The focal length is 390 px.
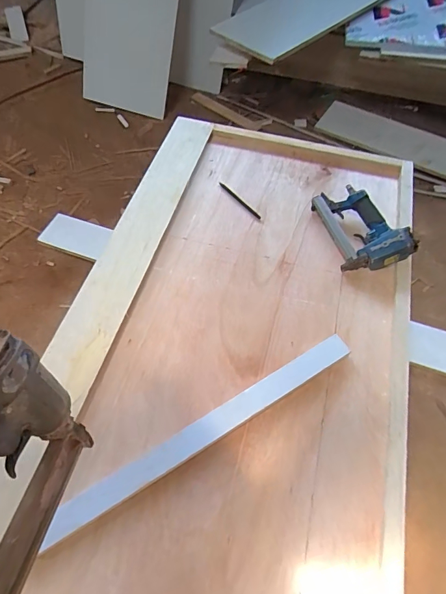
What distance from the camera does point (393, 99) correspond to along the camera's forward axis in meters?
1.723

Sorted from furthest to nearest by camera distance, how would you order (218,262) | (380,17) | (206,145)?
(380,17) → (206,145) → (218,262)

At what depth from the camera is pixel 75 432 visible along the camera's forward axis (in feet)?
1.279

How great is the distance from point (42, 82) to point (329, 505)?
1.995 meters

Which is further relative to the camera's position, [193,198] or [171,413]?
[193,198]

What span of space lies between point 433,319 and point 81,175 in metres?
1.327

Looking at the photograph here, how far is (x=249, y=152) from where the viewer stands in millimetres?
944

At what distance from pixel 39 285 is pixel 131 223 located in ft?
1.950

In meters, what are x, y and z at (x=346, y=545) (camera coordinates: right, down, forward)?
(0.163, 0.327, 0.511)

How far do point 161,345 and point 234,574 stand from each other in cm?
34.2

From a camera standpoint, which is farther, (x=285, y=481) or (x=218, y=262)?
(x=218, y=262)

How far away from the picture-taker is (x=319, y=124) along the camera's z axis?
1673 mm

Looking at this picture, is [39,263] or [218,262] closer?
[218,262]

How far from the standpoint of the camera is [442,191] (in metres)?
1.434

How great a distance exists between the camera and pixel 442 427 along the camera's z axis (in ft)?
3.132

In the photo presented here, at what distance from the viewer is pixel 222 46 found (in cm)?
141.8

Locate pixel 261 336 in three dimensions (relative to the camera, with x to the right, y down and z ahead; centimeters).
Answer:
(6.6, 6.9, 67.1)

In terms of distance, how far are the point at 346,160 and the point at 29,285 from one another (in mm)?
997

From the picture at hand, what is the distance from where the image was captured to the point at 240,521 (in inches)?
20.94

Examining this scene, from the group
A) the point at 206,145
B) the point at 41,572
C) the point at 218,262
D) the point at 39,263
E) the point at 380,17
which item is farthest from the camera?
the point at 380,17

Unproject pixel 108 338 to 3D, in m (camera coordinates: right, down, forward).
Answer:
(-0.190, 0.069, 0.647)

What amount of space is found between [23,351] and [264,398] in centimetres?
37.3

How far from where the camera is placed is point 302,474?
563 millimetres
